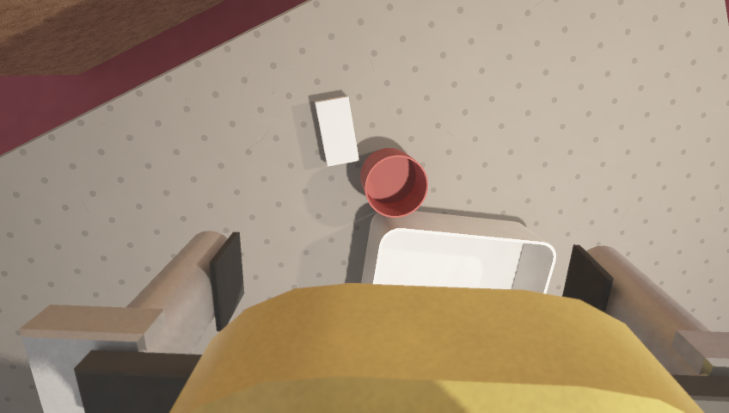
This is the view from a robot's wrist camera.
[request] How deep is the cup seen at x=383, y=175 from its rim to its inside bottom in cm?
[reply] 4.1 centimetres
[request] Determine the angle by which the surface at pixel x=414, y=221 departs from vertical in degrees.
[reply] 0°
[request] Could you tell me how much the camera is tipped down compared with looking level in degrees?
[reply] 71°
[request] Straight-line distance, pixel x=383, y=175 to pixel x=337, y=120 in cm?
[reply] 7.6 centimetres
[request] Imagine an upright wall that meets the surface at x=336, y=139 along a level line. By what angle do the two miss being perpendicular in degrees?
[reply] 0°
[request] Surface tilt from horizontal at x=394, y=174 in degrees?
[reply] 0°
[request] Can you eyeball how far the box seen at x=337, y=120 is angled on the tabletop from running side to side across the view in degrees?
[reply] 81°
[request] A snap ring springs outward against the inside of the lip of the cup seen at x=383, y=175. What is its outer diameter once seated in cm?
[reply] 5.8 centimetres
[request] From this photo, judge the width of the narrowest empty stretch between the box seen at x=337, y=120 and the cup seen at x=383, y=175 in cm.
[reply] 0.8 centimetres
